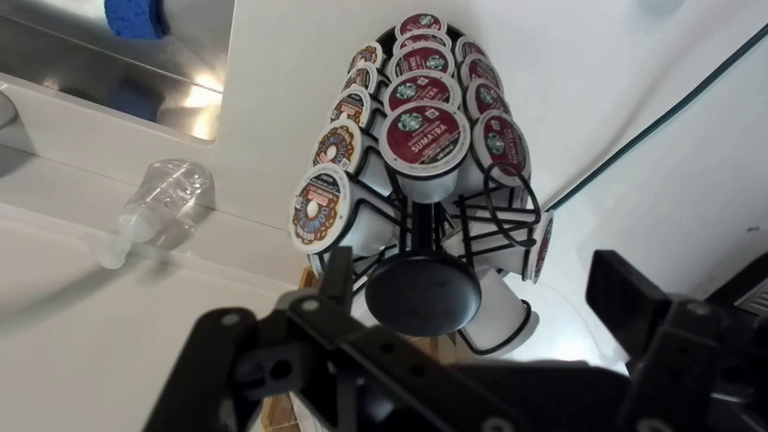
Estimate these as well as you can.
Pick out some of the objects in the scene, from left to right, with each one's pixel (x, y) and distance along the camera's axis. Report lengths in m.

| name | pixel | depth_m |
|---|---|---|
| clear plastic pump bottle | [167, 186] | 0.576 |
| stainless steel sink | [176, 81] | 0.709 |
| coffee pod | [327, 210] | 0.230 |
| coffee pod | [342, 143] | 0.281 |
| coffee pod | [355, 104] | 0.325 |
| coffee pod | [365, 75] | 0.367 |
| coffee pod | [372, 53] | 0.415 |
| coffee pod | [417, 21] | 0.434 |
| coffee pod | [423, 85] | 0.293 |
| coffee pod | [423, 56] | 0.337 |
| coffee pod | [424, 35] | 0.391 |
| coffee pod | [426, 143] | 0.240 |
| coffee pod | [465, 47] | 0.408 |
| coffee pod | [474, 66] | 0.361 |
| coffee pod | [481, 96] | 0.315 |
| coffee pod | [496, 138] | 0.272 |
| coffee pod | [502, 322] | 0.275 |
| coffee pod | [527, 263] | 0.272 |
| black cable | [732, 59] | 0.479 |

